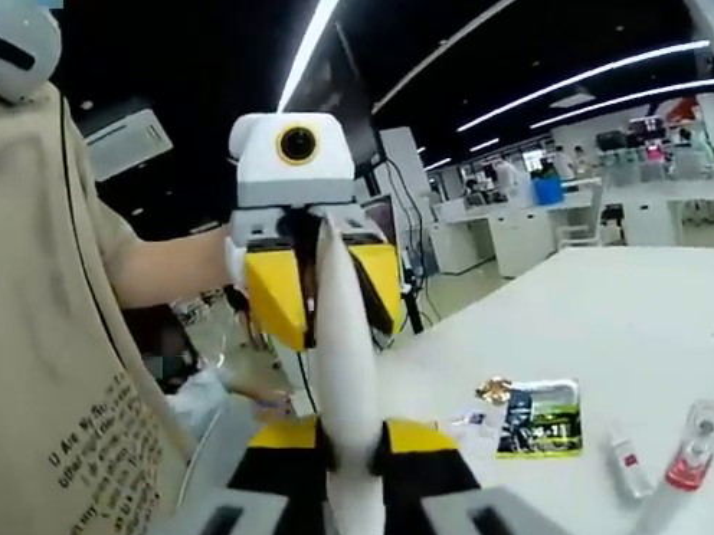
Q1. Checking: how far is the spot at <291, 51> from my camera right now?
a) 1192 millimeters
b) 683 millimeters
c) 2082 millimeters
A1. c

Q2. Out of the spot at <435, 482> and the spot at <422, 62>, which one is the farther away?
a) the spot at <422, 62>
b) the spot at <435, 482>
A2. a

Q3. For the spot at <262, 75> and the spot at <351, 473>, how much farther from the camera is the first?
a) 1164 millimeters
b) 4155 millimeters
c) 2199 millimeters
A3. c

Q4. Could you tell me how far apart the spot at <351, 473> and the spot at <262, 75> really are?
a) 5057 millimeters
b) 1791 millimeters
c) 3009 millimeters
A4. c

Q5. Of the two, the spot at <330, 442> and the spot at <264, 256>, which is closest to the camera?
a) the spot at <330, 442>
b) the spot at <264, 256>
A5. a

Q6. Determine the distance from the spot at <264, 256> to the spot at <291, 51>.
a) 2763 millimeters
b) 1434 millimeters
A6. a

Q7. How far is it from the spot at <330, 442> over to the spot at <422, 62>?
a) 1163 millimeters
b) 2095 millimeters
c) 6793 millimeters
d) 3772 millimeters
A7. d

